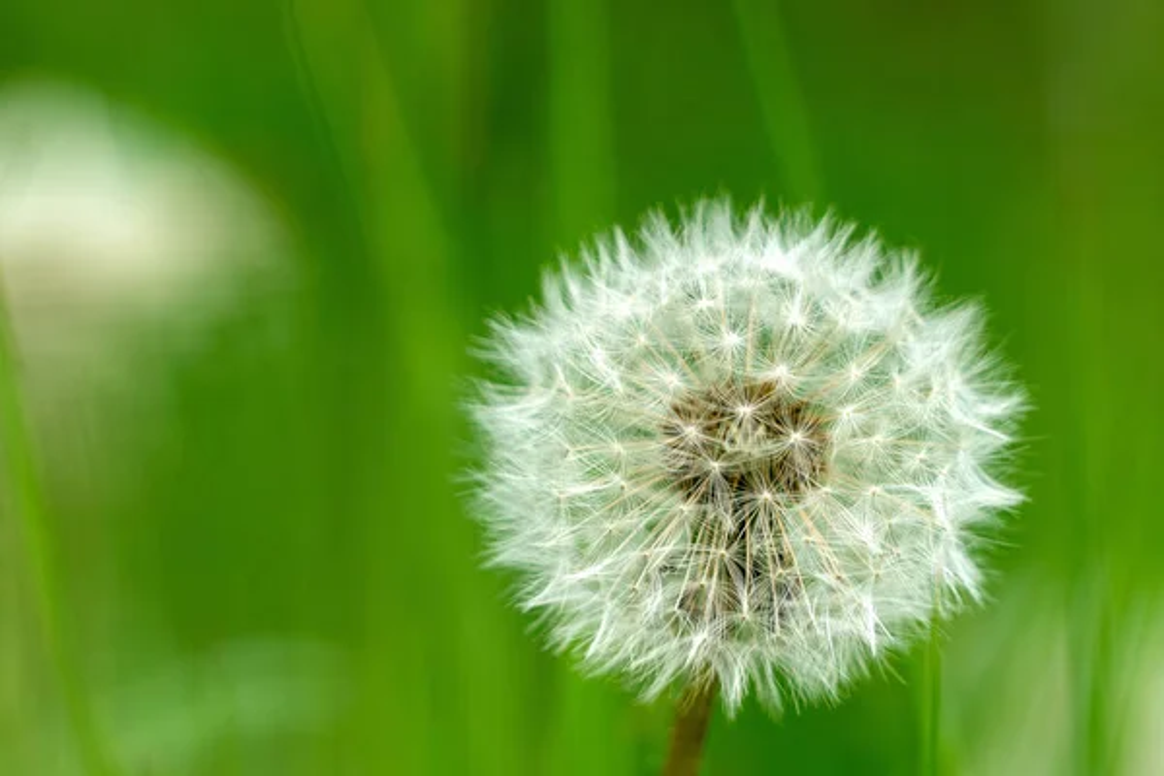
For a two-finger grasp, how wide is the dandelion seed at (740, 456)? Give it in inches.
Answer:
Probably around 1.7 in.
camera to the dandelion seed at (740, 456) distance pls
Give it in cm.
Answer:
The camera is 18.9 cm from the dandelion seed at (740, 456).
